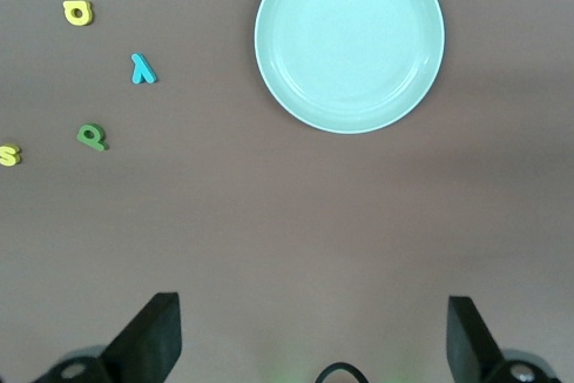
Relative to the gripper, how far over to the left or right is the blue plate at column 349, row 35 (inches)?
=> 0.6in right
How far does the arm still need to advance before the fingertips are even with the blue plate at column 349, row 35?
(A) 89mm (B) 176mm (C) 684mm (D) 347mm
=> (D)
